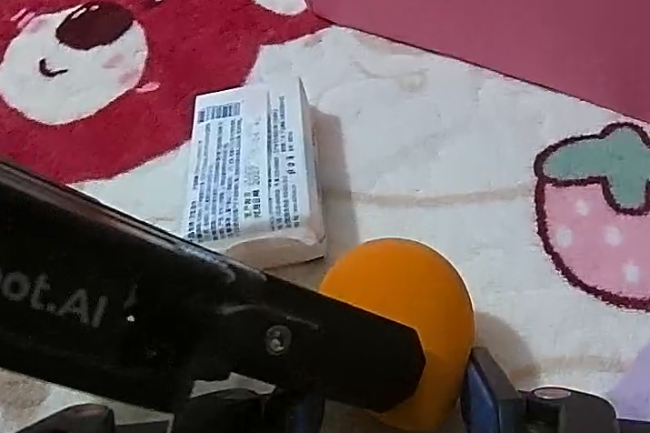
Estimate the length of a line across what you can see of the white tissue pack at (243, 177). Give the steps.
Real size ≈ 4.2 cm
Opposite edges: (186, 184), (316, 169)
Apparent size = √((316 − 186)² + (184 − 169)²) = 131 px
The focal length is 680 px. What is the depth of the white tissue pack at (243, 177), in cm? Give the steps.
Depth = focal length × real size / apparent size = 680 × 4.2 / 131 = 21.8 cm
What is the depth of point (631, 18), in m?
0.21
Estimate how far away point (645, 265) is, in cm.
19.2
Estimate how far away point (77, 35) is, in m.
0.32
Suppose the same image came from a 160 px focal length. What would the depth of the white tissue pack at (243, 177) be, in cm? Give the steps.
Depth = focal length × real size / apparent size = 160 × 4.2 / 131 = 5.1 cm
